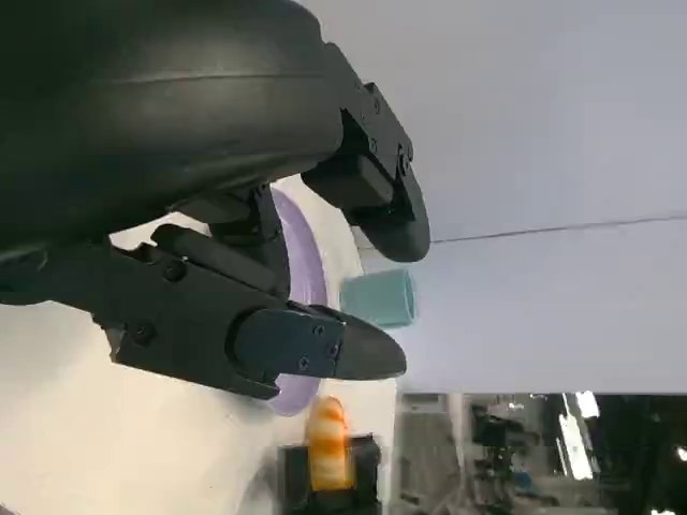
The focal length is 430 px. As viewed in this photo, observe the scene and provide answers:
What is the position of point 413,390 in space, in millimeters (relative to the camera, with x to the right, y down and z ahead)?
(150, 305, 981)

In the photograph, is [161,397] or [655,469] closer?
[161,397]

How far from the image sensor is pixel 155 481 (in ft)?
0.801

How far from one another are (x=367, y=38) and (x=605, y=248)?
0.471 metres

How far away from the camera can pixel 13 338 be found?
17.9 centimetres

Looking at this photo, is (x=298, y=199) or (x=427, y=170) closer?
(x=298, y=199)

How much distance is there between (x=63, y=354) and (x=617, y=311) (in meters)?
0.777

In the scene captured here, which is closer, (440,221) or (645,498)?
(440,221)

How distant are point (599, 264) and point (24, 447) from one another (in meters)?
0.726

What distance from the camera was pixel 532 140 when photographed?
579 mm

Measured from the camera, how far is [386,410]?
0.853m

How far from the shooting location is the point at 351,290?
2.146 feet

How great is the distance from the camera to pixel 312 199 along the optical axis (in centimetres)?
58.6

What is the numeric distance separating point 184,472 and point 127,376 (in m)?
0.081

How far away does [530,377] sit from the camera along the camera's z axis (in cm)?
85.1

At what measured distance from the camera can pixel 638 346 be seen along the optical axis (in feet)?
2.409

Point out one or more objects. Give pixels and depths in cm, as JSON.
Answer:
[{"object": "teal mug", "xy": [378, 298], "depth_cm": 63.8}]

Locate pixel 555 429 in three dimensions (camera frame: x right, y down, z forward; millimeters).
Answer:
(1393, 1158, 2832)
